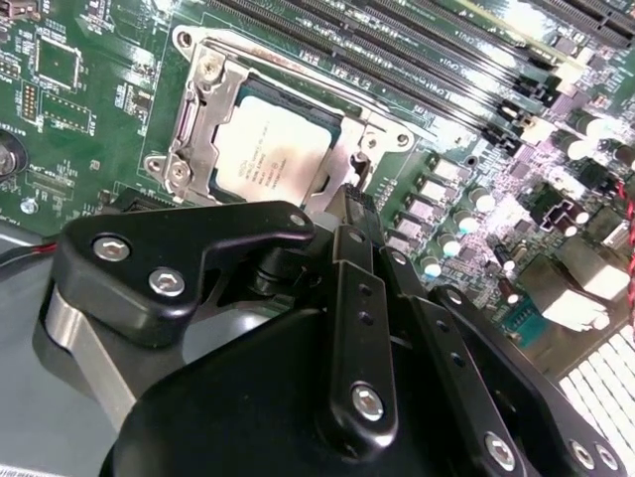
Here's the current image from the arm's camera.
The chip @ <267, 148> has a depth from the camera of one hundred sixty-one millimetres.
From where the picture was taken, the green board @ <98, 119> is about one hundred sixty-five millimetres away.
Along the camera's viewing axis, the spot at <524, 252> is one hundred eighty-eight millimetres out.
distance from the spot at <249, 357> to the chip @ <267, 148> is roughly one hundred seven millimetres
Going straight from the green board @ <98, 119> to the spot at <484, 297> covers two hundred four millimetres.
